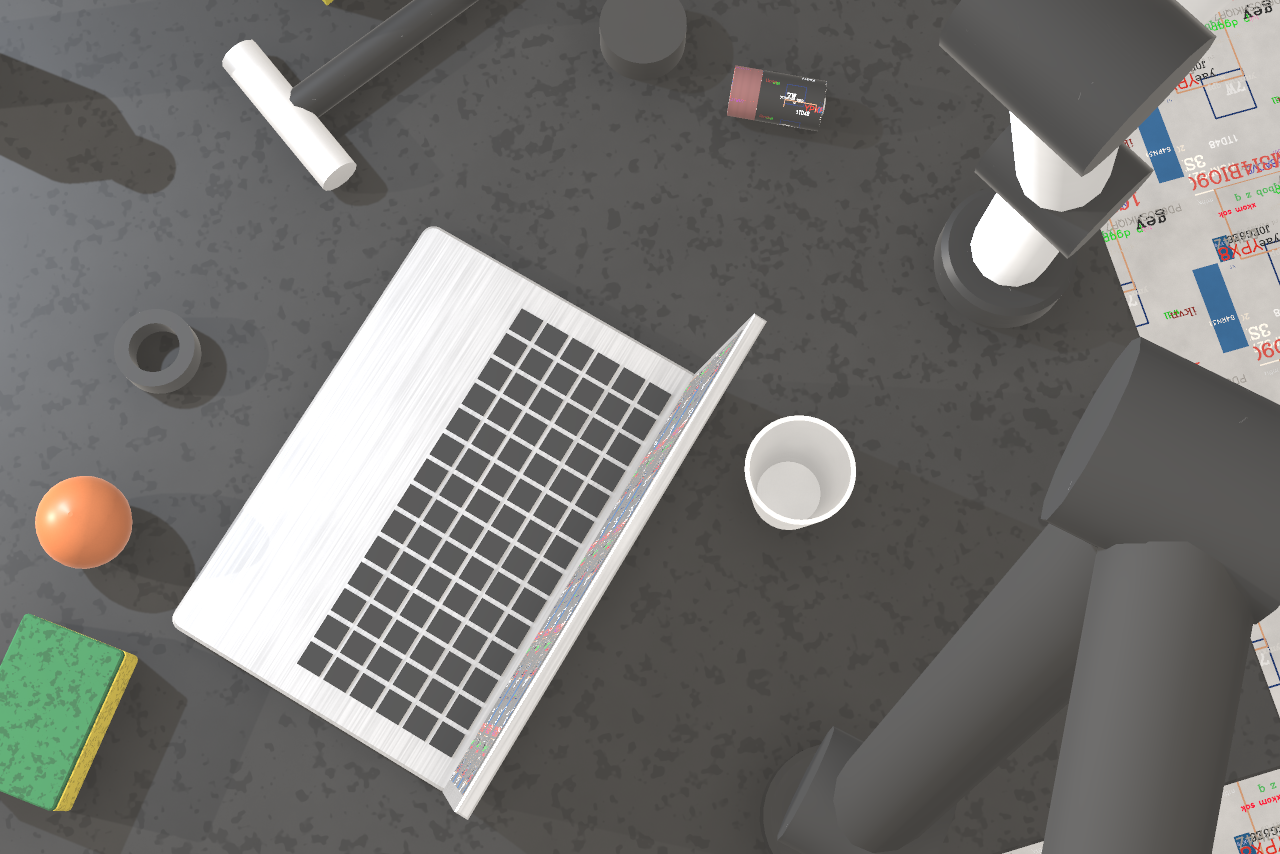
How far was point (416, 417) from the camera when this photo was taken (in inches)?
44.12

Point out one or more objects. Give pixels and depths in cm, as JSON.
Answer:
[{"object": "ball", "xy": [83, 522], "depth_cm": 105.9}, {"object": "battery", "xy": [777, 98], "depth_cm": 115.1}]

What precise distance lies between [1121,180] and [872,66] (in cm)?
27.6

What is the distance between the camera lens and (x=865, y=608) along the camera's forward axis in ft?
3.640

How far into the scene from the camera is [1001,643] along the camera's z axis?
663 millimetres

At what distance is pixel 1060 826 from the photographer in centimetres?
55.1

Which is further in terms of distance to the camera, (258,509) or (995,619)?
(258,509)

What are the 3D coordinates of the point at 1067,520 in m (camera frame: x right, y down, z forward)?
(0.133, 0.029, 0.553)

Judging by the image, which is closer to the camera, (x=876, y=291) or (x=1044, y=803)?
(x=1044, y=803)

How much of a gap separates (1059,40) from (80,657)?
708 millimetres

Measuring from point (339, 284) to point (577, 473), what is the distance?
20.1cm

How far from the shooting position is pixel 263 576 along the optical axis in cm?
109.7

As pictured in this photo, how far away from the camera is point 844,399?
113.9 cm

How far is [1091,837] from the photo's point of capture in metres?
0.540

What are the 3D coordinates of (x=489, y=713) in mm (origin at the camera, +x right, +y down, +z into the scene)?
(-91, 174, 1080)

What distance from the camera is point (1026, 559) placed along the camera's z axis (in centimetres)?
63.9

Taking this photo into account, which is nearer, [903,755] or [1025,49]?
[1025,49]

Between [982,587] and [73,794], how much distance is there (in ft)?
1.869
